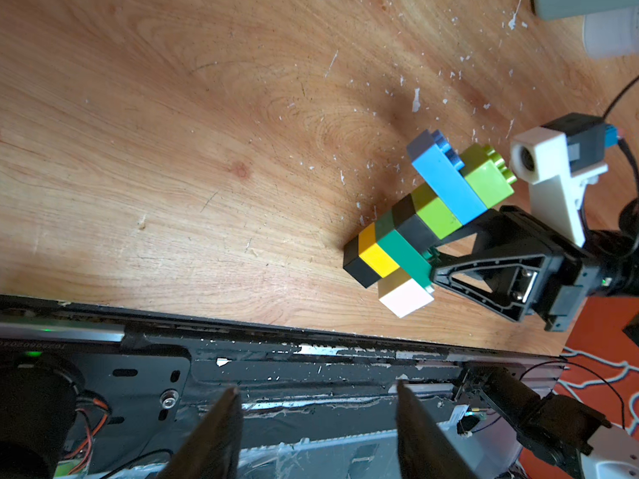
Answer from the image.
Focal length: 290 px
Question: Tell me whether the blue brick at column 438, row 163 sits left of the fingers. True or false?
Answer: false

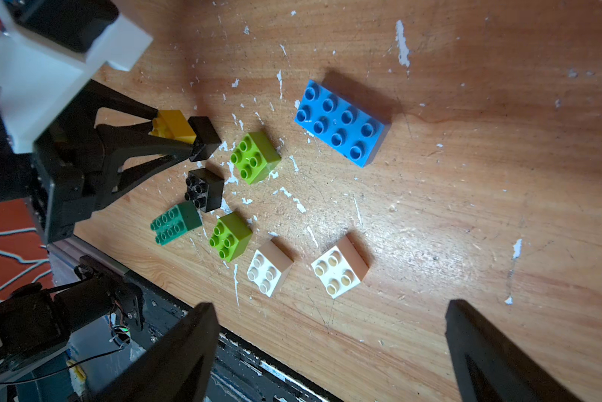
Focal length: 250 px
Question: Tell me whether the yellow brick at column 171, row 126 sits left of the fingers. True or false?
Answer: true

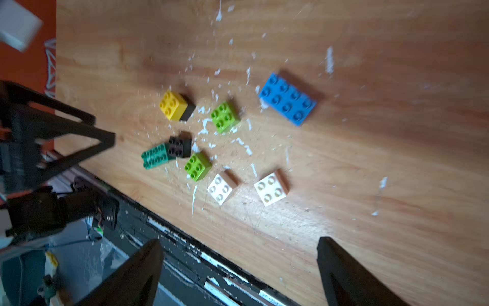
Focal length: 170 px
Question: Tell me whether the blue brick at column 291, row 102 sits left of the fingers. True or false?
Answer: false

